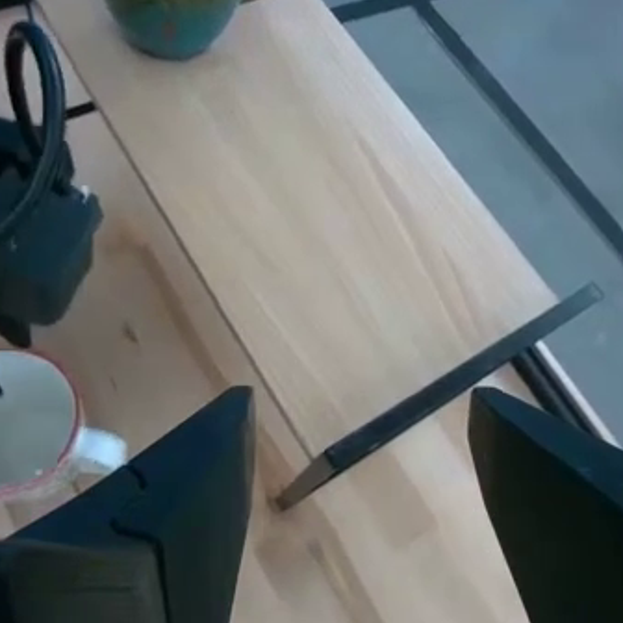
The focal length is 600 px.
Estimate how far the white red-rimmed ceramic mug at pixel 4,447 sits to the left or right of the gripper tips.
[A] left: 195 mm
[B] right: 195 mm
[A] left: 195 mm
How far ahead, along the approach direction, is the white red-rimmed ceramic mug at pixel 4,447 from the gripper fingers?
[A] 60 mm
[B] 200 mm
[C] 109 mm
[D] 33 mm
[B] 200 mm
